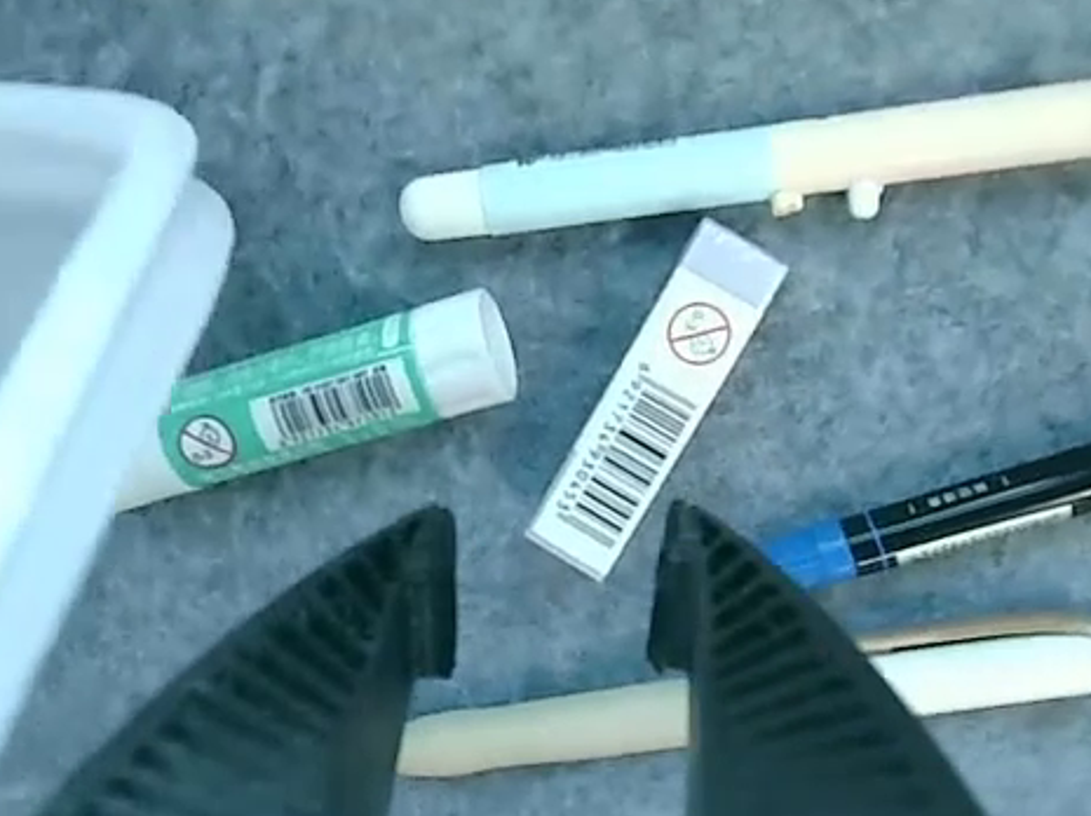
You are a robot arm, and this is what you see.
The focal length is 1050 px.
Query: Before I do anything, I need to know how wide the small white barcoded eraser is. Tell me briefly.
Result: About 1.6 cm, judging by the image.
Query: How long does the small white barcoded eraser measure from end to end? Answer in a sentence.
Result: It measures roughly 6.0 cm.
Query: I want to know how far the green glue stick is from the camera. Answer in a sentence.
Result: It's 17.6 cm away.
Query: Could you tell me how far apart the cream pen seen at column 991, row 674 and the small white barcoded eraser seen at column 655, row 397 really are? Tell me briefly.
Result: Somewhere around 7.1 cm.
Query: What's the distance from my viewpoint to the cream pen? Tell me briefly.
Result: Depth: 17.2 cm.
